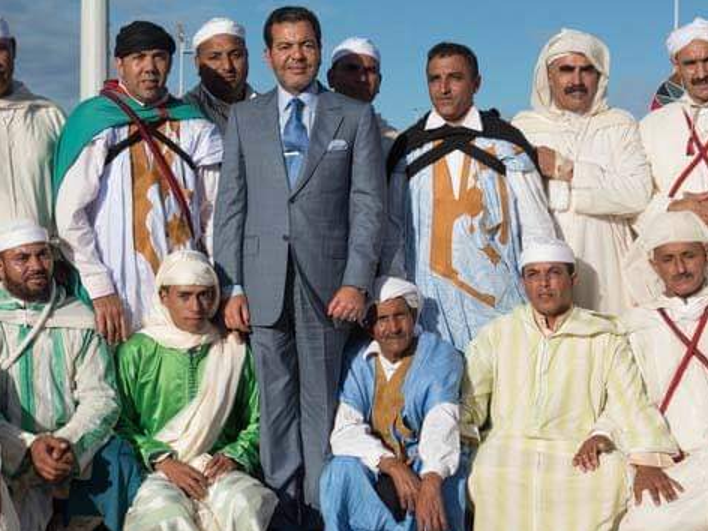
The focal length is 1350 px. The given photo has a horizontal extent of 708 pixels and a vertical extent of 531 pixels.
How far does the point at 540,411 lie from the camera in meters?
5.46

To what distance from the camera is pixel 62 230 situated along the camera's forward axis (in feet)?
18.3

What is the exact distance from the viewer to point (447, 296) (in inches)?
231

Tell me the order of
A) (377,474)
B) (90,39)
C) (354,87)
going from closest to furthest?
(377,474) < (354,87) < (90,39)

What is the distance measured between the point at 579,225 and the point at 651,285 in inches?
18.7

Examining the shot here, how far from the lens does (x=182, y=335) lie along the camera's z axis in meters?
5.45

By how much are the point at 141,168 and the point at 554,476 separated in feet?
6.89

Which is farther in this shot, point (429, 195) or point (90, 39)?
point (90, 39)

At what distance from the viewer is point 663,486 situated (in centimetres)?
525

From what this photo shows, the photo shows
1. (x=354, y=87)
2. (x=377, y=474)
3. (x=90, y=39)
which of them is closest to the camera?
(x=377, y=474)

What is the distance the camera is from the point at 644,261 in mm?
5722

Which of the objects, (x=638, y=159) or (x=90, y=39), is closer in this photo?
(x=638, y=159)

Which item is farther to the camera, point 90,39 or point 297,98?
point 90,39

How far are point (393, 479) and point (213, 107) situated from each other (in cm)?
192

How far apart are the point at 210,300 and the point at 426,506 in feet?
3.85

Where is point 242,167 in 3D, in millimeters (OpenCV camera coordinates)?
(-462, -406, 5546)

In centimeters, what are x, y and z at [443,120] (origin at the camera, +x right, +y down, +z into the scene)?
(39, -65, 603)

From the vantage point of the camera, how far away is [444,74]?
599 centimetres

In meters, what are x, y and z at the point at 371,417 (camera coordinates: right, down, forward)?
(0.07, 0.62, 5.56)

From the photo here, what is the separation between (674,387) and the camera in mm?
5517

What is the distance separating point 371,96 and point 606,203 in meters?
1.44

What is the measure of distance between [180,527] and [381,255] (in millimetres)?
1438

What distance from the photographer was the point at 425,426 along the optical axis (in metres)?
5.36
